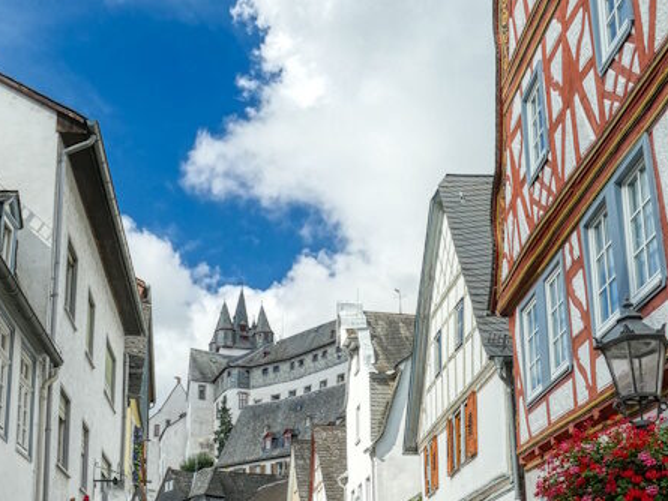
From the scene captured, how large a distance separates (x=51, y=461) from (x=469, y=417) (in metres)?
8.17

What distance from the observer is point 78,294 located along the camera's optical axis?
18.0m

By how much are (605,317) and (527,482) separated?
14.6 feet

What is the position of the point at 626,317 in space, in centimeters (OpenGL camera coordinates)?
(202, -47, -787)

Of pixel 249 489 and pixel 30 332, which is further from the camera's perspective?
pixel 249 489

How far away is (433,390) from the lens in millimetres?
24153

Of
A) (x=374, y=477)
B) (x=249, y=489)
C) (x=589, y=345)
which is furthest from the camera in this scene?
(x=249, y=489)

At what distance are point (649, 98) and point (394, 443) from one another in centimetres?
2184

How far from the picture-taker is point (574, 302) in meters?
12.8

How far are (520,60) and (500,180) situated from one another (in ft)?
6.57

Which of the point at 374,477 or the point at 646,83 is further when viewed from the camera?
the point at 374,477

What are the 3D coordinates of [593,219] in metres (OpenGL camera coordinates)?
(2.78, 0.32, -12.22)

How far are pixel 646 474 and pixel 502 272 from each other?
9529 millimetres

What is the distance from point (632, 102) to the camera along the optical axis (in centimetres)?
1080

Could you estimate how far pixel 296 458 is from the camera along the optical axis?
50.3 metres

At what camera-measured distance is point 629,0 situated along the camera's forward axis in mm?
10991

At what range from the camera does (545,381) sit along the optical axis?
14.2m

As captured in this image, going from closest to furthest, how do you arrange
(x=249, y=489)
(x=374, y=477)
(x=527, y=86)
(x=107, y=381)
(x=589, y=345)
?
(x=589, y=345) → (x=527, y=86) → (x=107, y=381) → (x=374, y=477) → (x=249, y=489)

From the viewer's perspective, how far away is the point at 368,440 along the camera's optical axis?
1314 inches

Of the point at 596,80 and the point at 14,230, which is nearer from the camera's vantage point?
the point at 596,80

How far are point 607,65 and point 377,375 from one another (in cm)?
2296

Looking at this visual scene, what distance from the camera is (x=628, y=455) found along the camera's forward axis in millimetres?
7317

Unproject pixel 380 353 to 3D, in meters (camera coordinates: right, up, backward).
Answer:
(1.45, -3.21, -34.96)
